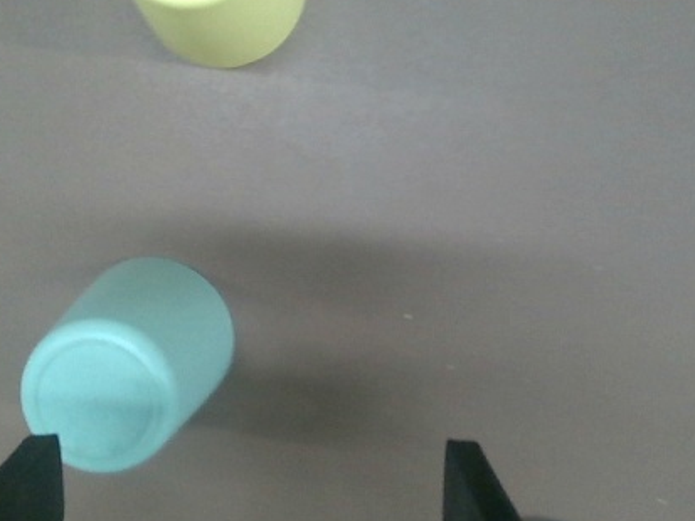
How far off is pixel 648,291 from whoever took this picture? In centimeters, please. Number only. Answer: 31.2
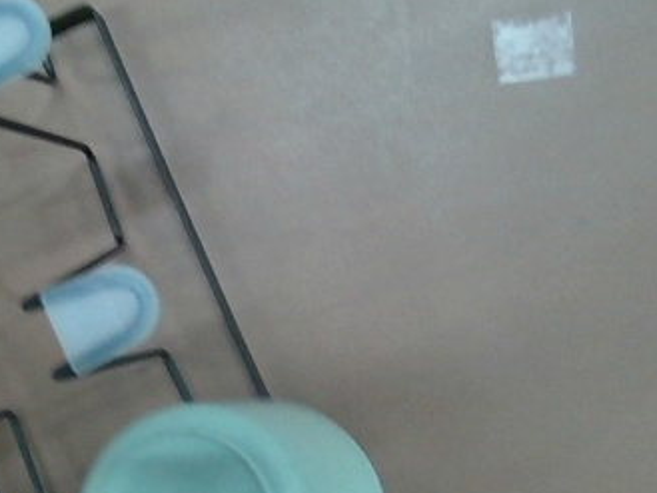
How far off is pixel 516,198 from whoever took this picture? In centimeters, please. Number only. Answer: 32.1
